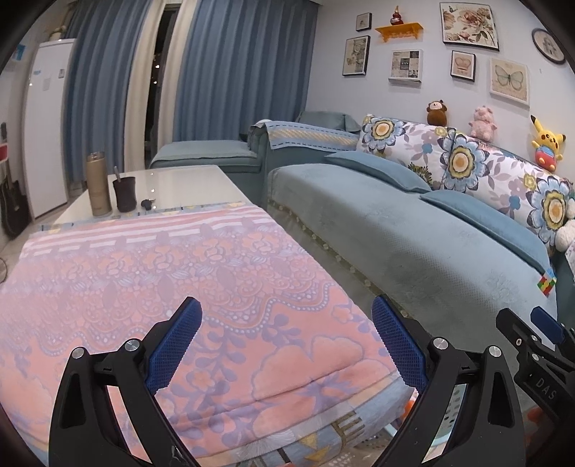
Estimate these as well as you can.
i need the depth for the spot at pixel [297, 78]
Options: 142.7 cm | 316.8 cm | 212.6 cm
212.6 cm
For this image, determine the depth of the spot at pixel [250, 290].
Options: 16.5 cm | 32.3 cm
32.3 cm
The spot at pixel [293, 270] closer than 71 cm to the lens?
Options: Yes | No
Yes
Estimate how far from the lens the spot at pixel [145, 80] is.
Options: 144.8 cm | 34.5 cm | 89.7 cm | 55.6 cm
144.8 cm
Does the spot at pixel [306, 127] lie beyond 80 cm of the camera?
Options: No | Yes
Yes
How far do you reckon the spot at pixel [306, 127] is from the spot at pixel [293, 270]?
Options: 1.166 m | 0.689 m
1.166 m
